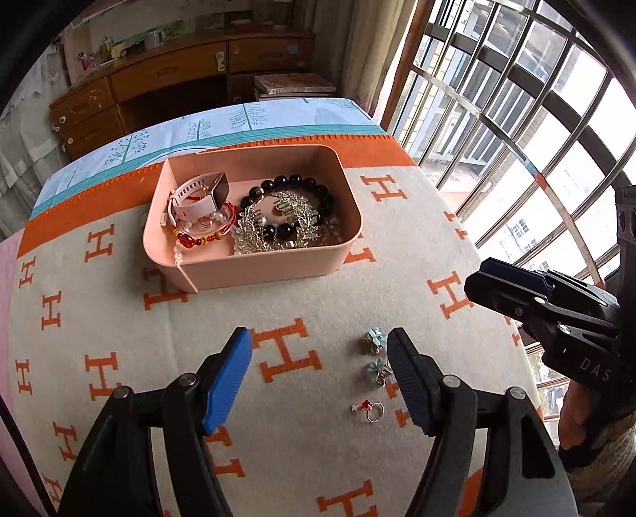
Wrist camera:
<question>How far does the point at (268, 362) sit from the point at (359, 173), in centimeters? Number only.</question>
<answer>23.8</answer>
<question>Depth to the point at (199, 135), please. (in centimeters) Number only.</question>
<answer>29.4</answer>
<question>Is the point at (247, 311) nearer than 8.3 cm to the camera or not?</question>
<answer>No.</answer>
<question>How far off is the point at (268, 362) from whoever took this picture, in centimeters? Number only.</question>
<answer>17.4</answer>
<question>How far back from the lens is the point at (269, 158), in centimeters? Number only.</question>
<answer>23.3</answer>
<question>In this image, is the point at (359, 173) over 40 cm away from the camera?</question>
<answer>No.</answer>
